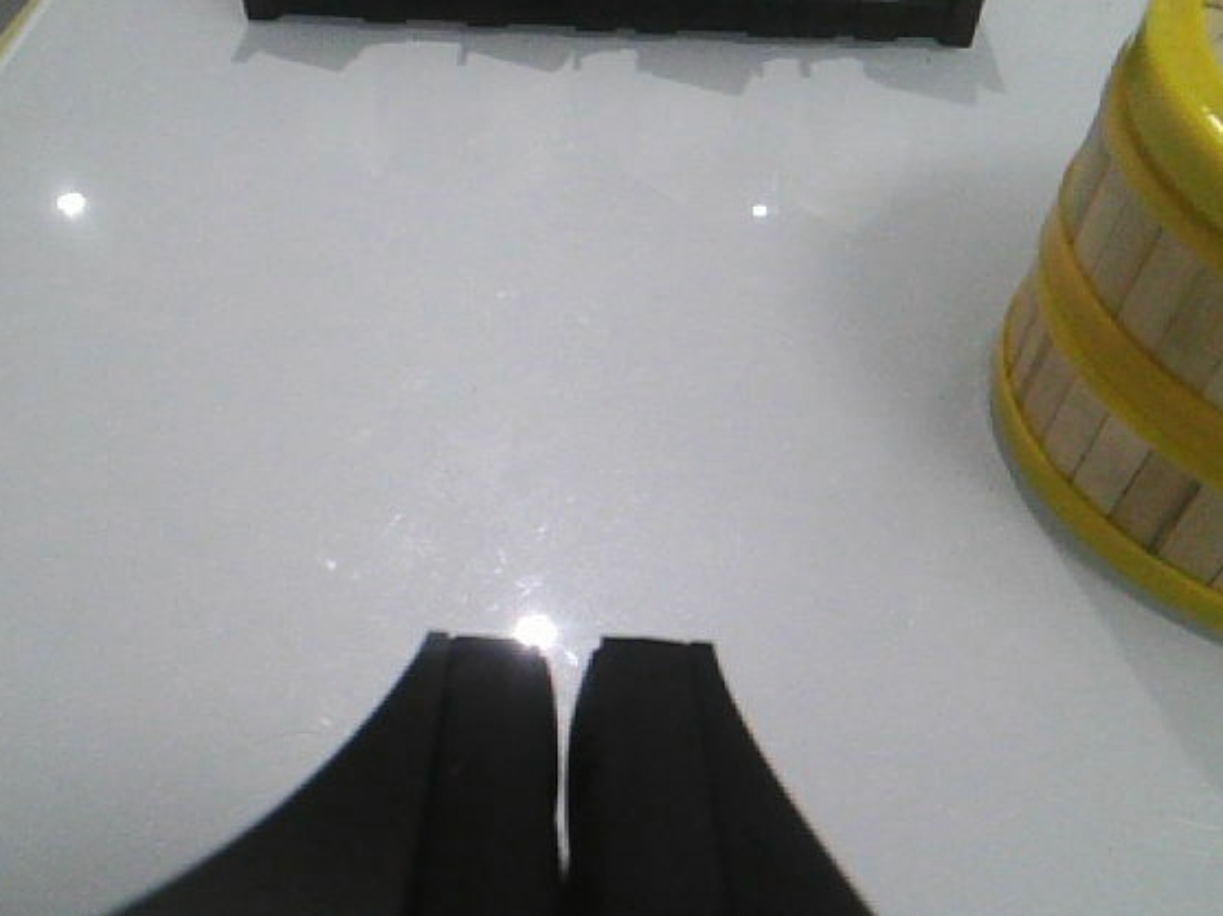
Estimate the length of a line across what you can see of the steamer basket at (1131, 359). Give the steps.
True size ≈ 16.9 cm
Edges: (1130, 40), (1130, 576)
Size in pixels = 576 − 40 = 536 px
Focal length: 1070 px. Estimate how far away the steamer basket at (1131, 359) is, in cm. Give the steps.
Depth = focal length × true size ÷ size in pixels = 1070 × 16.9 ÷ 536 = 33.7 cm
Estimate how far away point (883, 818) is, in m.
0.314
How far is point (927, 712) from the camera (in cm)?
33.5
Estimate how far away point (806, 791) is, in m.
0.318
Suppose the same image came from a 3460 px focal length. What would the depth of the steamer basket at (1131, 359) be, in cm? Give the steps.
Depth = focal length × true size ÷ size in pixels = 3460 × 16.9 ÷ 536 = 109.1 cm
